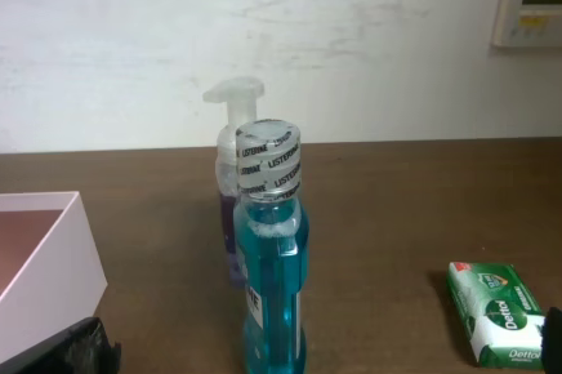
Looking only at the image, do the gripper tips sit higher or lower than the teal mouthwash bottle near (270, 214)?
In the image, the gripper tips appear lower than the teal mouthwash bottle near (270, 214).
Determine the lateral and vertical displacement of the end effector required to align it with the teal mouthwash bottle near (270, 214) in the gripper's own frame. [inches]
Shift 0.8 in to the left and 1.0 in down.
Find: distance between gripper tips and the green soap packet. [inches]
The gap is 9.6 in.
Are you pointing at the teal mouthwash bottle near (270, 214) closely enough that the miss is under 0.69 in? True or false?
false
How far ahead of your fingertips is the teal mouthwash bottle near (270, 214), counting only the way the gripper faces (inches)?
The teal mouthwash bottle near (270, 214): 4.3 in.
